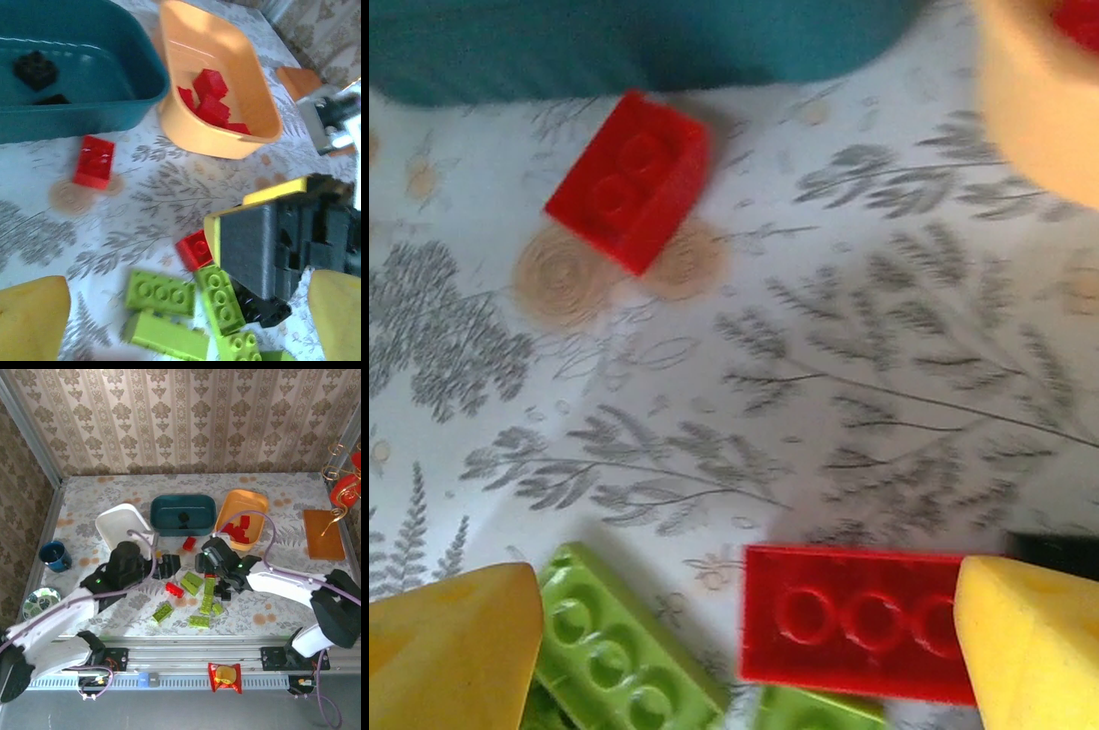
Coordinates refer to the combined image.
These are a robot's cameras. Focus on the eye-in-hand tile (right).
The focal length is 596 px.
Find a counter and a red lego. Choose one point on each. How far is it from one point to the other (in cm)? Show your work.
Counter: pixel (889, 381), depth ≈ 17.0 cm
Red lego: pixel (857, 621), depth ≈ 14.0 cm
Offset in the image plane ≈ 5.8 cm
Depth offset = 17.0 - 14.0 = 3.0 cm
Total distance = √(offset in the image plane² + depth offset²) = √(5.8² + 3.0²) = 6.5 cm
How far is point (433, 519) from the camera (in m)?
0.197
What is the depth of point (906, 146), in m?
0.183
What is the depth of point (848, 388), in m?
0.172
